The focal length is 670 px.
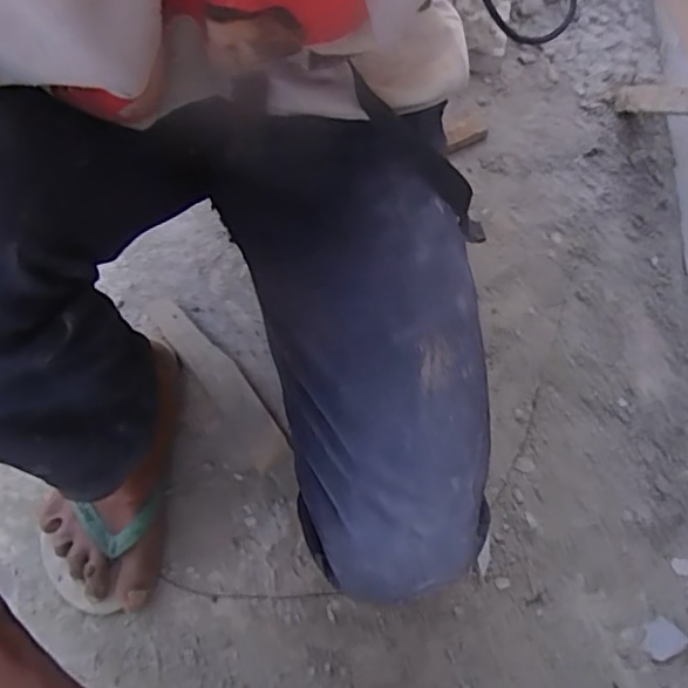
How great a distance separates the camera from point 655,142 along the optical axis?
819 mm

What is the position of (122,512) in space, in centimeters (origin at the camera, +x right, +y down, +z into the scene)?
(-19.4, 14.8, 59.1)

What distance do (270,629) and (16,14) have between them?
0.54 m

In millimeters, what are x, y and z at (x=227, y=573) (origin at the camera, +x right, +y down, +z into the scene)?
(-108, 214, 629)

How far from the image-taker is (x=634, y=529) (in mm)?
657

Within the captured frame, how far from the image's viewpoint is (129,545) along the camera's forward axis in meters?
0.60

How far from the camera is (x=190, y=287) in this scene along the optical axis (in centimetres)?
74.7

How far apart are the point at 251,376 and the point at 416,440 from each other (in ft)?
0.94

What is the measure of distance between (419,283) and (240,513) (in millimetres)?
314

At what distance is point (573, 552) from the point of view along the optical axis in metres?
0.65

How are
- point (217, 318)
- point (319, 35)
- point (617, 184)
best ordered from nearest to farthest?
point (319, 35), point (217, 318), point (617, 184)

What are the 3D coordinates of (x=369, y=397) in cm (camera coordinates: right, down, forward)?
(1.7, 3.6, 45.2)

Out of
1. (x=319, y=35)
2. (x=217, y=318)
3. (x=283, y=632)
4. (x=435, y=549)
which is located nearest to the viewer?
(x=319, y=35)

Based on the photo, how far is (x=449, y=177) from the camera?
0.49 metres

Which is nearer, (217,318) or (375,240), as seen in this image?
(375,240)

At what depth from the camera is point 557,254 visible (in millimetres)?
771

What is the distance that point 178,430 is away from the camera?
0.67m

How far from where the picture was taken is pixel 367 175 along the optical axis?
474mm

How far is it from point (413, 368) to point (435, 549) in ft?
0.39

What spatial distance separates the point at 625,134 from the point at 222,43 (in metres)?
0.67

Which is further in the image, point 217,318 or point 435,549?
point 217,318

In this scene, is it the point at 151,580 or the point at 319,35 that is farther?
the point at 151,580

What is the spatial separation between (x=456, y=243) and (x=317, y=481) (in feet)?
0.66
